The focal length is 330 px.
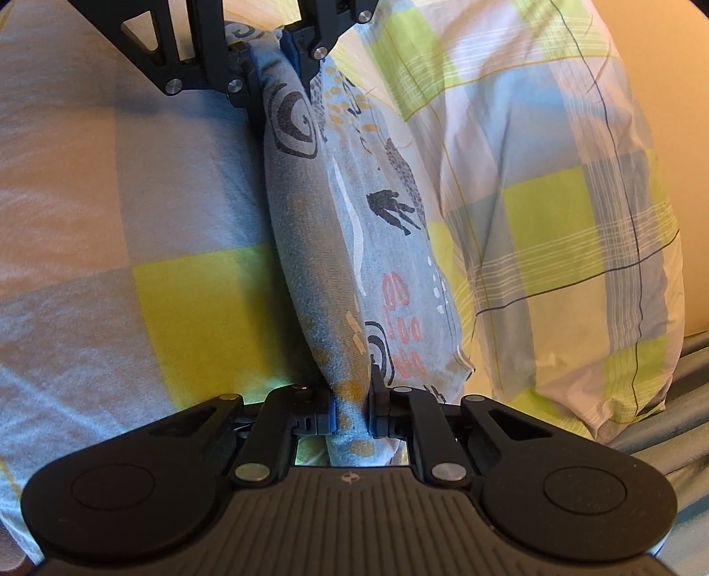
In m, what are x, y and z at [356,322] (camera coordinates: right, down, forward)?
(0.001, 0.007, 0.110)

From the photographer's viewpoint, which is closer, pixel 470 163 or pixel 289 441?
pixel 289 441

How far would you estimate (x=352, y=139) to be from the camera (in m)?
0.214

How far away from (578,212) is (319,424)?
0.498 metres

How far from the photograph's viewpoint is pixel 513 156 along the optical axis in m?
0.401

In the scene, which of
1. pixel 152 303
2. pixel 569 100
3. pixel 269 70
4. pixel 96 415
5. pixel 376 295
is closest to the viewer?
pixel 96 415

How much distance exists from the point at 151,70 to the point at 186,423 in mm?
118

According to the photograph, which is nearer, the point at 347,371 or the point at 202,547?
the point at 202,547

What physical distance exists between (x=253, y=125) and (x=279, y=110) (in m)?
0.034

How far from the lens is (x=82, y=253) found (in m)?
0.074

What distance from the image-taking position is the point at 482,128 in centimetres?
39.9

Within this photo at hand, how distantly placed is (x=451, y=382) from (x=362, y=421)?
143mm

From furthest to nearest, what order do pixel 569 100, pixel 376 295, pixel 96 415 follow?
1. pixel 569 100
2. pixel 376 295
3. pixel 96 415

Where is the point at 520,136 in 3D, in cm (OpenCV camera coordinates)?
(24.1, -23.7, 38.6)

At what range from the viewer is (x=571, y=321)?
1.491 ft

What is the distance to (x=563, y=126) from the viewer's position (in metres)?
0.359

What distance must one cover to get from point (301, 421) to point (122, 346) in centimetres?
5.8

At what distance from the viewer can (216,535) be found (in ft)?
0.127

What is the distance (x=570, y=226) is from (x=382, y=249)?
15.26 inches

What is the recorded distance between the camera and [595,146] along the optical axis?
354mm

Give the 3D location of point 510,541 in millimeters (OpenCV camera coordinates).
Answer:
(25, 38, 38)

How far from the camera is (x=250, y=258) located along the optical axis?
0.129m

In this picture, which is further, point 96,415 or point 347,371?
point 347,371
